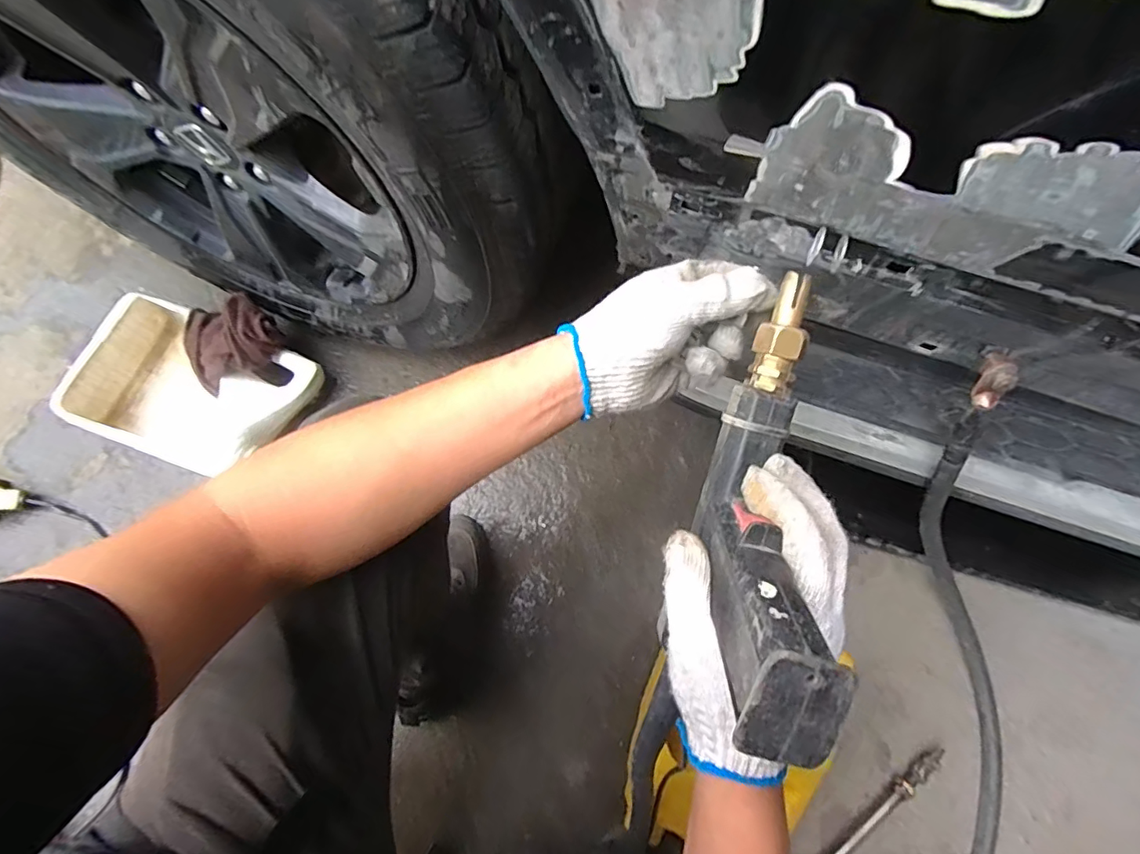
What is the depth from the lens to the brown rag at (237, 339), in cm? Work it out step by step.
Edge pixels: (243, 294), (263, 380)
True size across the view ≈ 12.6 cm
Apparent size = √((263 - 243)² + (380 - 294)²) = 88 px
Focal length ≈ 530 px
Depth = focal length × true size / apparent size = 530 × 12.6 / 88 = 75.9 cm
